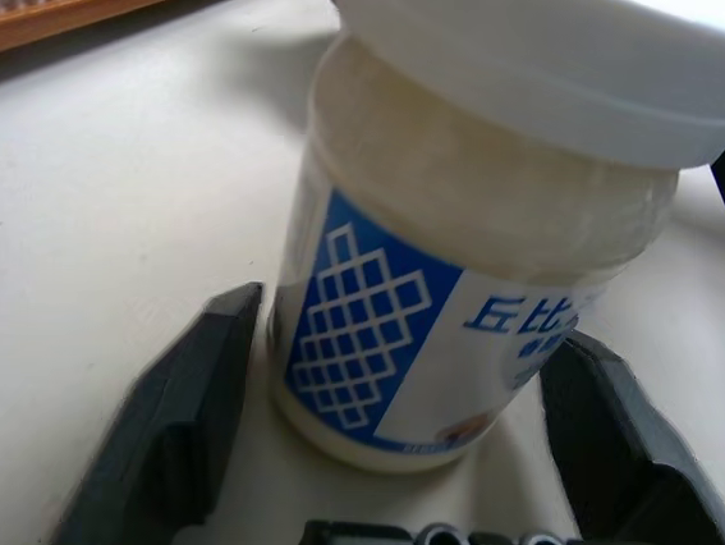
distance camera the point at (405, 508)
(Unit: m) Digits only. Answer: 0.099
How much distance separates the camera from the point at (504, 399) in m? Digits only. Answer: 0.090
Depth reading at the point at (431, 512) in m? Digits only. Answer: 0.100
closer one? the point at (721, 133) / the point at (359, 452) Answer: point at (721, 133)
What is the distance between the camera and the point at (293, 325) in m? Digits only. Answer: 0.086
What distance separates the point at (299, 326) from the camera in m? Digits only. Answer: 0.084
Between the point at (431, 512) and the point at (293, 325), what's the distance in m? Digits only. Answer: 0.049
